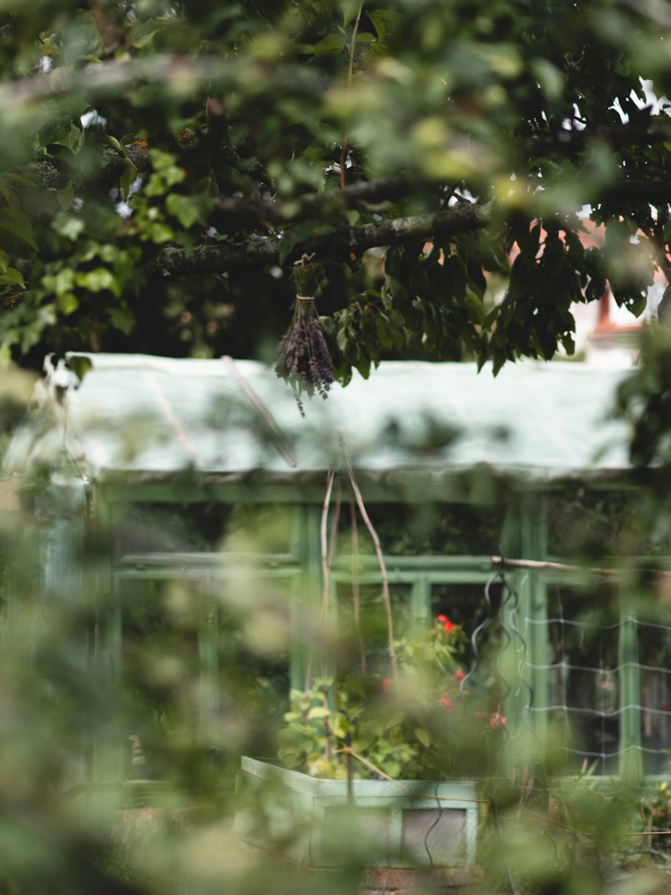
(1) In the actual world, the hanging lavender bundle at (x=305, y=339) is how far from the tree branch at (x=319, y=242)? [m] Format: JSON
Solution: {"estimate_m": 0.72}
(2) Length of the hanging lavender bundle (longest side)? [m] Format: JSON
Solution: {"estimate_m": 0.38}
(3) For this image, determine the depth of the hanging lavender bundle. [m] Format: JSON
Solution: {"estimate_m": 3.41}
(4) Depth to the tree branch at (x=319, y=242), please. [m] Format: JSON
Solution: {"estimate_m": 2.70}
